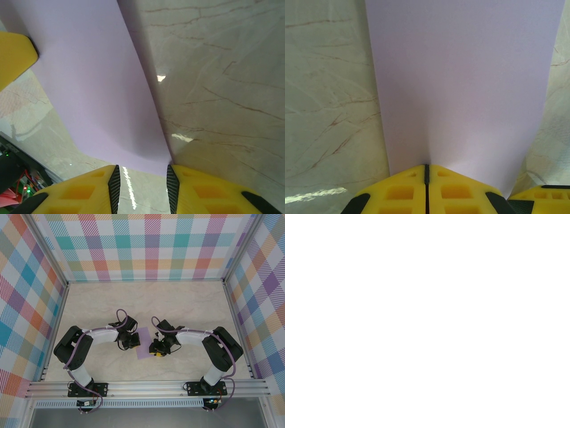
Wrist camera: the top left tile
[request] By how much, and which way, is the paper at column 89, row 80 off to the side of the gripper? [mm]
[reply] For the paper at column 89, row 80: 29 millimeters to the left.
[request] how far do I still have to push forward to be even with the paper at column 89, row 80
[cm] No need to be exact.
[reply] About 2 centimeters along the axis.
